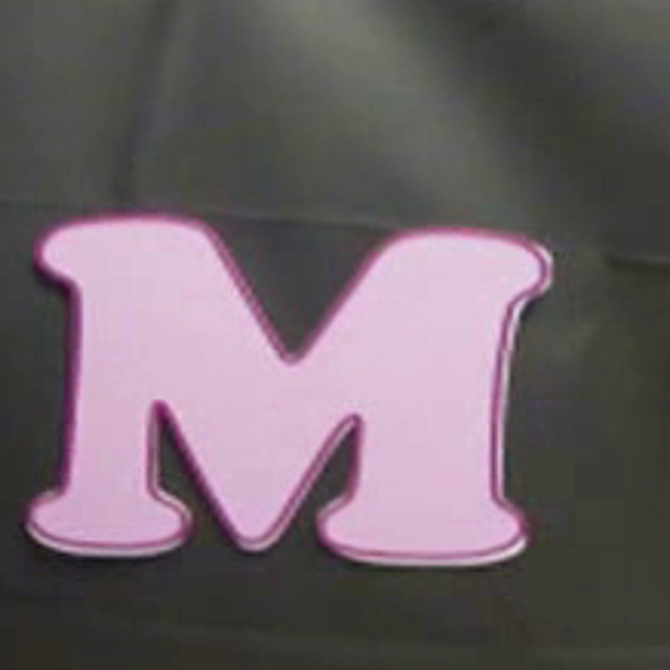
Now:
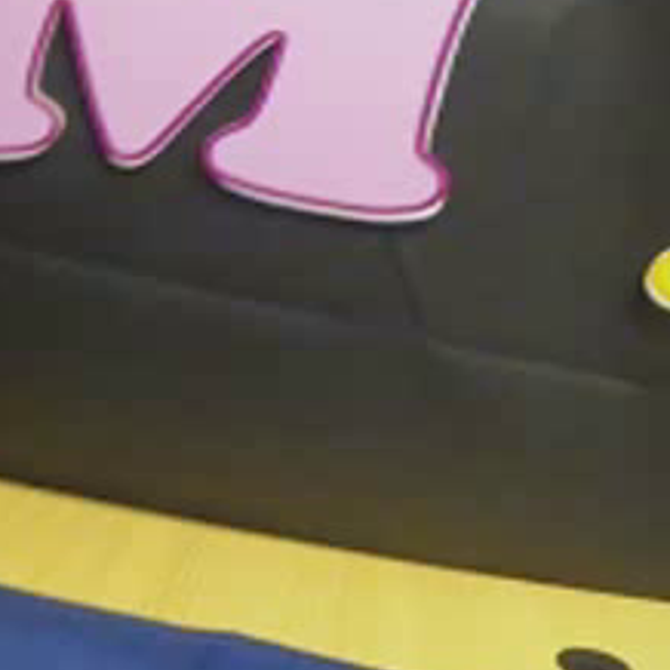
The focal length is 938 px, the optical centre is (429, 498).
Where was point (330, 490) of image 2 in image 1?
out of view
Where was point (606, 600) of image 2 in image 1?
out of view
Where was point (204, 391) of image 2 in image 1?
out of view
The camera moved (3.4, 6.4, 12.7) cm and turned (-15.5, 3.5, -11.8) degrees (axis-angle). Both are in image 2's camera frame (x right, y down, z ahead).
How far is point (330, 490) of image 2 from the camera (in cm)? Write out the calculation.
Same point in image 1: out of view, so can't triangulate
Estimated depth ≈ 67.7 cm
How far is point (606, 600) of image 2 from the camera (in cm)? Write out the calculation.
Same point in image 1: out of view, so can't triangulate
Estimated depth ≈ 74.1 cm
